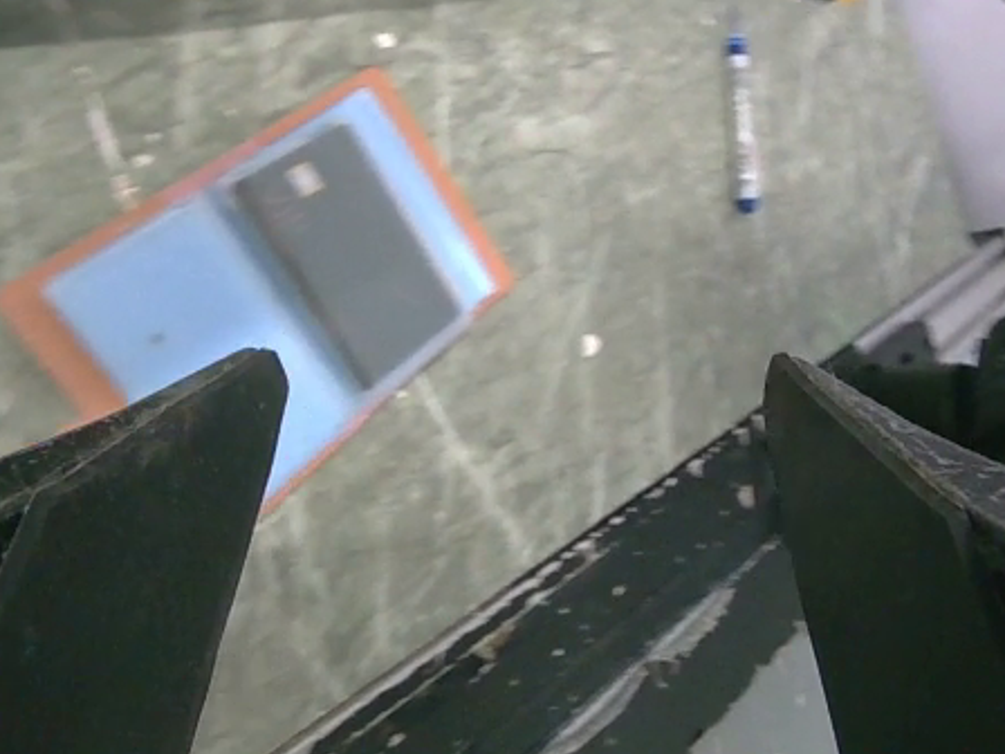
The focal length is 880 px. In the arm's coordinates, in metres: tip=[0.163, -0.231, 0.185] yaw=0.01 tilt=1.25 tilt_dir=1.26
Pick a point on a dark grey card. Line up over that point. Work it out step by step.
Dark grey card: at (326, 216)
Spot straight below the gripper: (187, 431)
Gap right in the picture: about 0.037 m
Gap up in the picture: about 0.078 m
Picture right, in the arm's axes = (cos(yaw), sin(yaw)) = (cos(0.01), sin(0.01)) = (1.000, 0.010)
Picture up, in the arm's axes = (-sin(yaw), cos(yaw)) = (-0.010, 1.000)
Move = gap right * picture right + gap up * picture up = 0.037 * (1.000, 0.010) + 0.078 * (-0.010, 1.000) = (0.036, 0.078) m
New position = tip + move = (0.163, -0.231) + (0.036, 0.078) = (0.199, -0.153) m
Distance to move = sqrt(0.036^2 + 0.078^2) = 0.086 m
Lined up before moving (within 0.02 m)? 0.086 >= 0.02, so no
